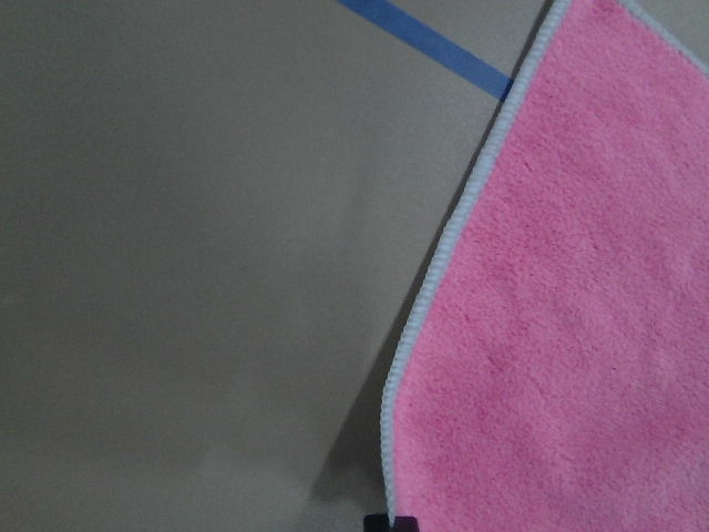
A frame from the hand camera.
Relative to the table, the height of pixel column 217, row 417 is 0.0 in.
